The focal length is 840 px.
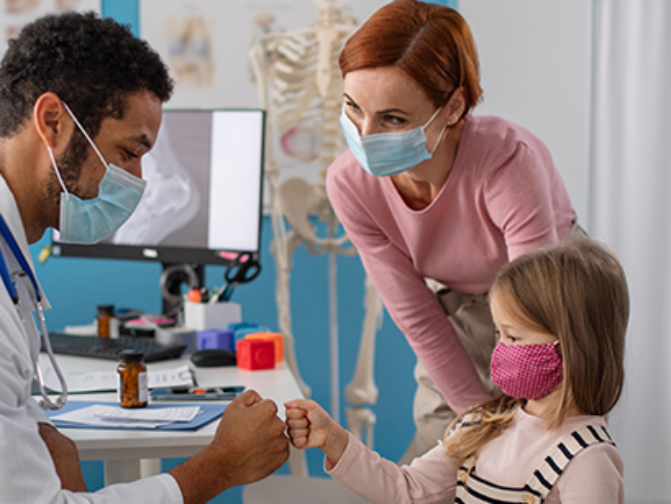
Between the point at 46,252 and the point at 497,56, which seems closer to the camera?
the point at 46,252

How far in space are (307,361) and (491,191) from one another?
5.48ft

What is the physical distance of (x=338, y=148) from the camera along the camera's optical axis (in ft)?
8.88

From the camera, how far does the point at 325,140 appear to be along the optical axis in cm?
272

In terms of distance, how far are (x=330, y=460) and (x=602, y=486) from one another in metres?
0.43

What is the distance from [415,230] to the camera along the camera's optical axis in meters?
1.71

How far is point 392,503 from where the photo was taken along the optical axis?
56.5 inches

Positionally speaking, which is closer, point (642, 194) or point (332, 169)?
point (332, 169)

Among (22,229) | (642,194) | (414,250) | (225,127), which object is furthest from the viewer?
(642,194)

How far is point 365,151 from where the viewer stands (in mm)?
1582

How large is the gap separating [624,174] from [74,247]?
1.80 meters

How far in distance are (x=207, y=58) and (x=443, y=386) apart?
1.64 meters

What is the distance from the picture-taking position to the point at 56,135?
3.86ft

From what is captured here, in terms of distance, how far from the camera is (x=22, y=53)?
1.18 meters

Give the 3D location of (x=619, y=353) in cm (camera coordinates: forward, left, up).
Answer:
(136, -45, -16)

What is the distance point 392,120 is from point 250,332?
2.47ft

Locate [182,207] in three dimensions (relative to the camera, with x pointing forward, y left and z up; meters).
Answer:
(2.25, 0.41, 0.12)

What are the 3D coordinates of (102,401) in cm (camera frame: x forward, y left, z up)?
(161, 46, -29)

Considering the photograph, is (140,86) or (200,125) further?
(200,125)

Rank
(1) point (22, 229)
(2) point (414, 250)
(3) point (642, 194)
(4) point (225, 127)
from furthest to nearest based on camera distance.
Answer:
(3) point (642, 194) > (4) point (225, 127) > (2) point (414, 250) > (1) point (22, 229)

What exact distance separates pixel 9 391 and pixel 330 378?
85.1 inches

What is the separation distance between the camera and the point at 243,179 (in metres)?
2.19

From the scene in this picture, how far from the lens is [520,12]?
291 cm
